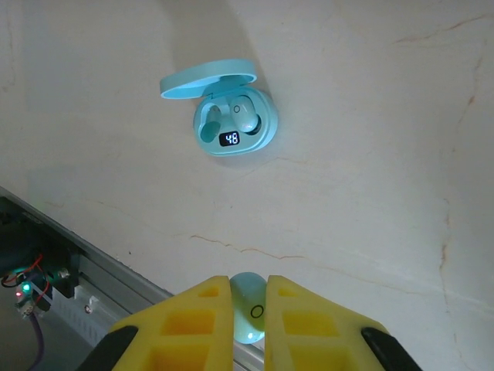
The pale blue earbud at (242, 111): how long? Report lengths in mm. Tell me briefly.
Roughly 22 millimeters at its longest.

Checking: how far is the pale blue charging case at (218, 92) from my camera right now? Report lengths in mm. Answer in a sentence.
It's about 188 millimeters away.

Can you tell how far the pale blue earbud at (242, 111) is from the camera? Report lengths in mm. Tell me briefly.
Roughly 177 millimeters from the viewpoint.

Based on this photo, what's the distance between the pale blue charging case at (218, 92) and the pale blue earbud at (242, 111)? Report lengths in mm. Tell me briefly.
Close to 24 millimeters.

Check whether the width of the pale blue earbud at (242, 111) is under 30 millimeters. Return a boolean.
true

